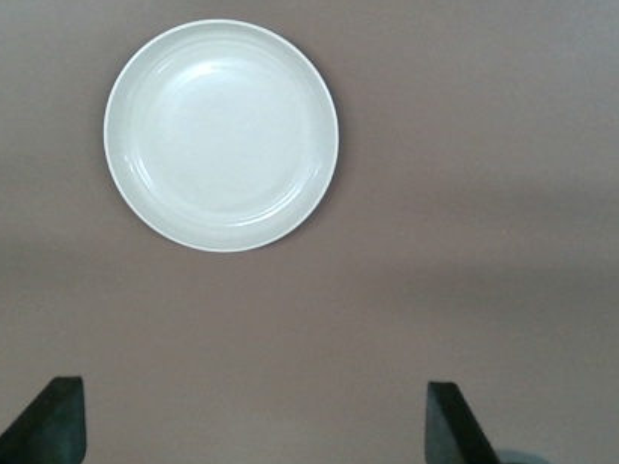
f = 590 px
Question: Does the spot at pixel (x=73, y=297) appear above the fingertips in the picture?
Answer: yes

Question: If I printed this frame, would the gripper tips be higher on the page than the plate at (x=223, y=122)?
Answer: no

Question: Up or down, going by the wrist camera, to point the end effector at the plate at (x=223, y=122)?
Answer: up

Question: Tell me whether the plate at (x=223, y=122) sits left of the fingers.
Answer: yes

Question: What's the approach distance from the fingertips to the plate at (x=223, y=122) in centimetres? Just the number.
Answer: 35.8

